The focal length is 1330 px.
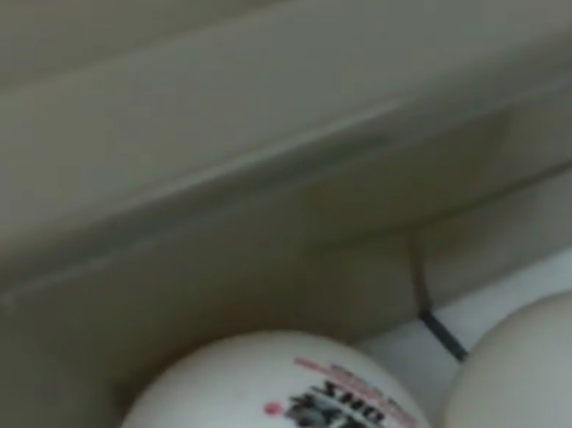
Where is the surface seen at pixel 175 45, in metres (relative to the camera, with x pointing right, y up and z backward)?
(-0.008, 0.012, -0.098)

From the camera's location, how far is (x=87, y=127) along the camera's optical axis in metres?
0.092

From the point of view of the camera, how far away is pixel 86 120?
92mm

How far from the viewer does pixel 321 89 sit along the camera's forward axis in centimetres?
9.7

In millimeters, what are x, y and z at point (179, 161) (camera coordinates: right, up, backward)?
(-7, 4, -91)

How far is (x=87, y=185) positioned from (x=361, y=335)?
102 mm

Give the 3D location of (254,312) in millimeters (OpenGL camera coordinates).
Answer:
(-4, -11, -152)

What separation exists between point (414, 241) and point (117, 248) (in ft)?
0.246

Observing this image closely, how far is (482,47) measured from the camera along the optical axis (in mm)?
103

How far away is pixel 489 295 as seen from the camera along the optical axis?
19.8 cm

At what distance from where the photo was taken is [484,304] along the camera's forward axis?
19.7cm

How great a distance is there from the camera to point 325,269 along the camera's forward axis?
0.152 metres

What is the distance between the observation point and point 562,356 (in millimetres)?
156

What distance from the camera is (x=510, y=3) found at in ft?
0.348

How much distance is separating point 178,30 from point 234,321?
3.69 inches
